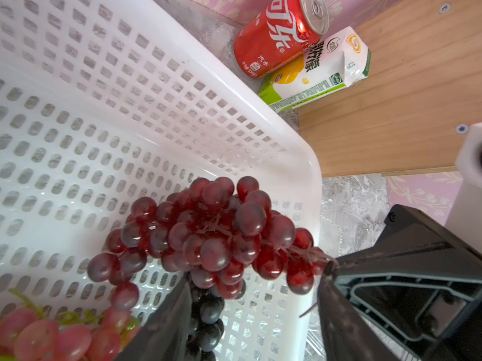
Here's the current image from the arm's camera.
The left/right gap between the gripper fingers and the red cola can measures 3.6 cm right.
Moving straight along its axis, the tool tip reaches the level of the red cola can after 20.8 cm.
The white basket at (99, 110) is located 18.8 cm from the end effector's fingertips.
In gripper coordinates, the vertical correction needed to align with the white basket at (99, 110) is 4.6 cm up.
